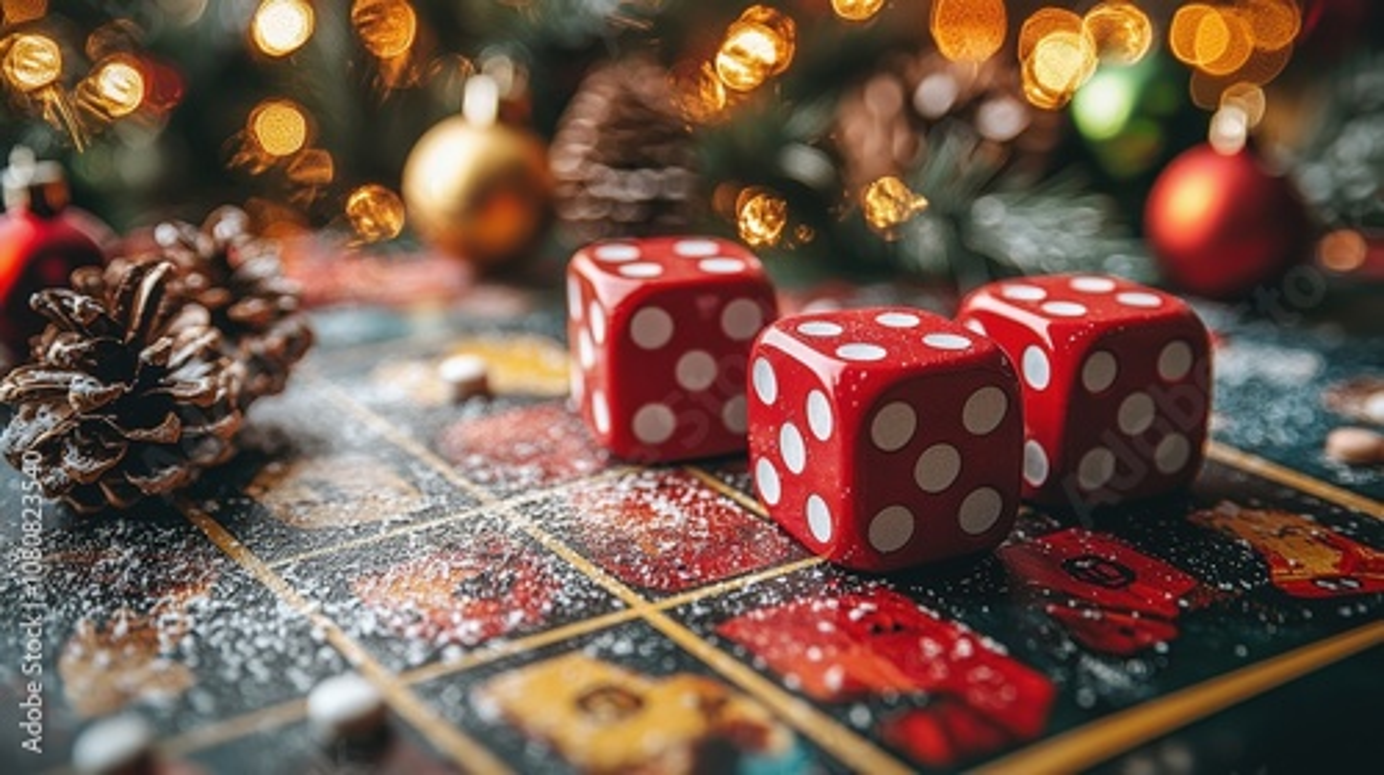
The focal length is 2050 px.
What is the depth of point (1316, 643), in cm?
18.1
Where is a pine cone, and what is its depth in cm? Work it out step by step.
Location: (236, 294)
Endpoints: (175, 222), (294, 363)
Size in pixels = √((294 − 175)² + (363 − 222)²) = 185 px
True size ≈ 2.0 cm
Distance from the camera = focal length × true size / size in pixels = 2050 × 2.0 / 185 = 22.2 cm
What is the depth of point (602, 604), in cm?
18.6
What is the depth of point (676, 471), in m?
0.212
